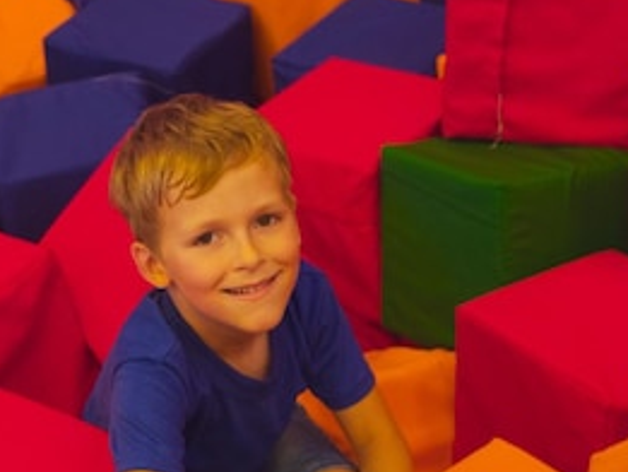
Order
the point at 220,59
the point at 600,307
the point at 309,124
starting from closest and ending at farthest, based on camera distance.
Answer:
1. the point at 600,307
2. the point at 309,124
3. the point at 220,59

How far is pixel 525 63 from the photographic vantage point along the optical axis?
7.01ft

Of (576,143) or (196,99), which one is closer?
(196,99)

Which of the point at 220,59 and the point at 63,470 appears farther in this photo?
the point at 220,59

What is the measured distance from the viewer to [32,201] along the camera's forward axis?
2454 millimetres

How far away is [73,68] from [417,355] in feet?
3.16

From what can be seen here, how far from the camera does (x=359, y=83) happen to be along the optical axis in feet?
7.91

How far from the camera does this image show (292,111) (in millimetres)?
2375

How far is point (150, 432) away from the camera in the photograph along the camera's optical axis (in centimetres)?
157

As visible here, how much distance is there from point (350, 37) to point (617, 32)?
2.30ft

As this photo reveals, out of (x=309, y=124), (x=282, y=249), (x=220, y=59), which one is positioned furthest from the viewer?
(x=220, y=59)

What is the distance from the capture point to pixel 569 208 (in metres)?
2.12

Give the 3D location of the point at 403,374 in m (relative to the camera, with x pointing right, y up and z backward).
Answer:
(0.13, -0.20, -2.12)

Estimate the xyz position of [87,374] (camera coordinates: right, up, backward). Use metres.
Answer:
(-0.35, -0.21, -2.23)

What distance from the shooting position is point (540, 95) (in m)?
2.16

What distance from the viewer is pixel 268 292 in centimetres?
155

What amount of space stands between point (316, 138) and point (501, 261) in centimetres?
36

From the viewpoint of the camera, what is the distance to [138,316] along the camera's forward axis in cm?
168

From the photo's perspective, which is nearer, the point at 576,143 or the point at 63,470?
the point at 63,470

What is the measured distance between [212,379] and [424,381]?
1.75 ft

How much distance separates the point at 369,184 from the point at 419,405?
0.34m

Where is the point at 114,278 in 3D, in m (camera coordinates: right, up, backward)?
(-0.30, -0.06, -2.17)

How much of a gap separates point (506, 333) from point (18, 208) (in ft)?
3.09
